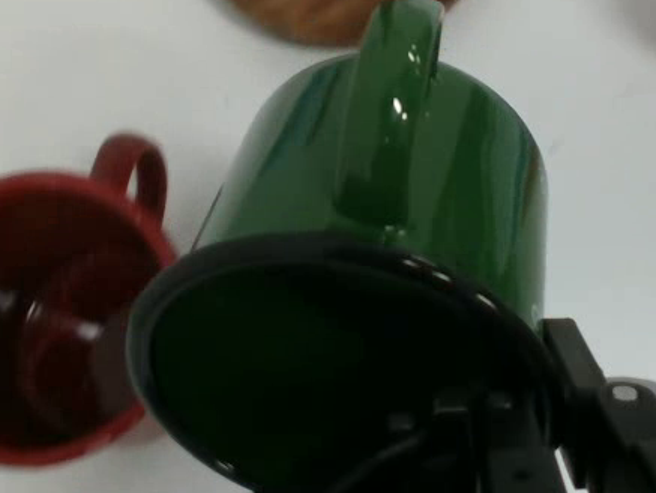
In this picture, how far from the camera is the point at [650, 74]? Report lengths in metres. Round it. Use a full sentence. The point at [650, 74] appears at a camera distance of 0.40 metres.
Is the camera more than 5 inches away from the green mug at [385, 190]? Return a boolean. True
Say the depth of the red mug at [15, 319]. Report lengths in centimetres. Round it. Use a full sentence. Relative to the camera, the red mug at [15, 319] sits at a depth of 38 centimetres.
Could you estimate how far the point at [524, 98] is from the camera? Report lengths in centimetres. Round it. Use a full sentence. The point at [524, 98] appears at a camera distance of 40 centimetres.
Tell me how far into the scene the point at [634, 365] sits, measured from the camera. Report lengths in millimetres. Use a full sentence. The distance from the camera to the point at [634, 365] is 366 millimetres.
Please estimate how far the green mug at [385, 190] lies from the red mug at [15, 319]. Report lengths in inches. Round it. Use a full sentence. The Euclidean distance from the green mug at [385, 190] to the red mug at [15, 319] measures 10 inches.
